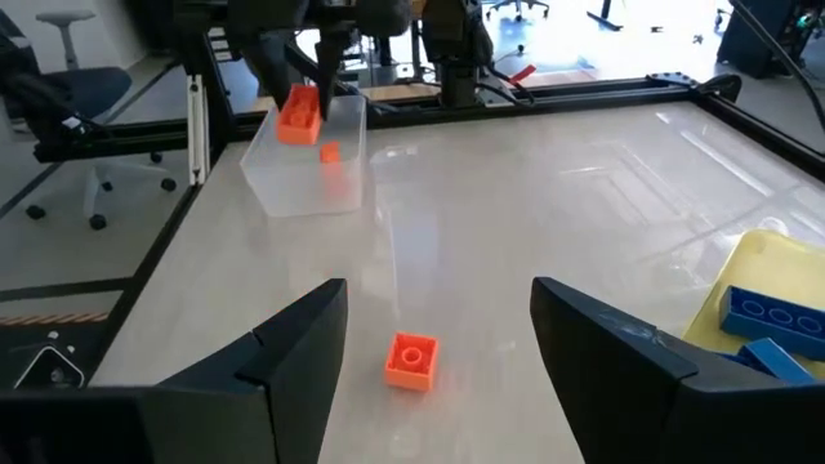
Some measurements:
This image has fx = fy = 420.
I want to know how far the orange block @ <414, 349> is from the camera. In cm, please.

Roughly 29.5 centimeters.

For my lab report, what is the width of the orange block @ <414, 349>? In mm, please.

Just about 33 millimeters.

